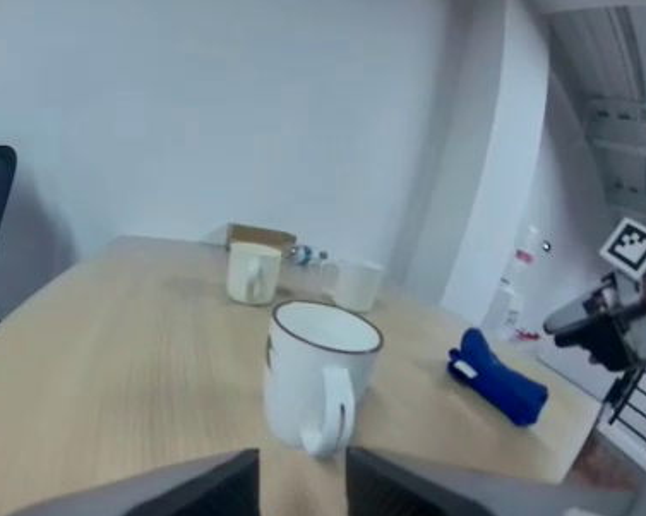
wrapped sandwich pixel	not in this picture
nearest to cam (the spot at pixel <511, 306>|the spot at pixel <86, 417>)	the spot at pixel <86, 417>
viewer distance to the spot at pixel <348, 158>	102 centimeters
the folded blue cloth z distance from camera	28 centimeters
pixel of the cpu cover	not in this picture
